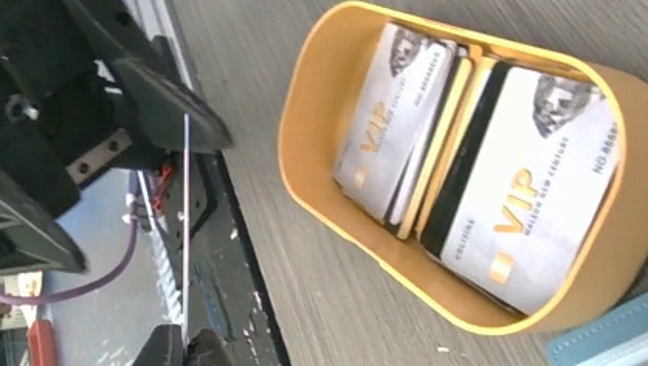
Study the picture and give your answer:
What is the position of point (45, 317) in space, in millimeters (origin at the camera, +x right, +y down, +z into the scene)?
(-379, 182, 857)

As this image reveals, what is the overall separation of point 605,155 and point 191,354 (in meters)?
0.185

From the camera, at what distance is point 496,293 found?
0.281 metres

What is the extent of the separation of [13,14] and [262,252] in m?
0.227

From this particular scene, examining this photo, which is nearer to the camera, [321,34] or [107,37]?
[107,37]

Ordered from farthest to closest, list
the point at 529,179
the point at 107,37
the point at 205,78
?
the point at 205,78
the point at 107,37
the point at 529,179

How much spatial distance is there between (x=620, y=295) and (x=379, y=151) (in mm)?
134

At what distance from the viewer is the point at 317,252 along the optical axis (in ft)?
1.335

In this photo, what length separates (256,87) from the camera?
483mm

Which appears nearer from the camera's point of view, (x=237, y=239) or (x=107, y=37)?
(x=107, y=37)

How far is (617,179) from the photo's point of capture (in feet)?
0.726

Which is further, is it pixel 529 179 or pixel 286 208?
pixel 286 208

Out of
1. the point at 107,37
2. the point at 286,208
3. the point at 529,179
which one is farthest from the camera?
the point at 286,208

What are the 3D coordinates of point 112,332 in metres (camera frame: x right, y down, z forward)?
(-0.221, 0.156, 0.669)

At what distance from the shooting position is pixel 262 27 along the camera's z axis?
0.483m

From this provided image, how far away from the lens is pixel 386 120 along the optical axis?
13.66 inches

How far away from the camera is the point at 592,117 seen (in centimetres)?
25.9

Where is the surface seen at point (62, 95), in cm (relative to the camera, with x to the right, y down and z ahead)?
(-12.6, -4.3, 31.3)

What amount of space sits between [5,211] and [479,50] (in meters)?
0.211

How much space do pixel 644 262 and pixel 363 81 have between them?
16.8 centimetres

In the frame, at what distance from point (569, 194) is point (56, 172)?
21.7cm

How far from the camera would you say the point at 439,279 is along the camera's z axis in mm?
297

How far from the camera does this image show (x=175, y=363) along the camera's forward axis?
0.109 meters
